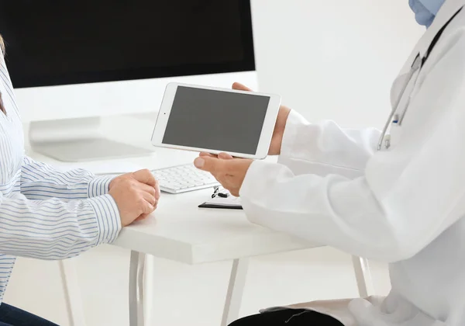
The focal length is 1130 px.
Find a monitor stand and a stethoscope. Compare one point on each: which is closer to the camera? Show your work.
Monitor stand: pixel (78, 140), depth ≈ 267.7 cm
Stethoscope: pixel (405, 86), depth ≈ 184.5 cm
Comparison: 184.5 < 267.7
Closer: stethoscope
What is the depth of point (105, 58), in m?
2.54
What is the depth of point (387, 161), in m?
1.70
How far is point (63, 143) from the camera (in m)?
2.65
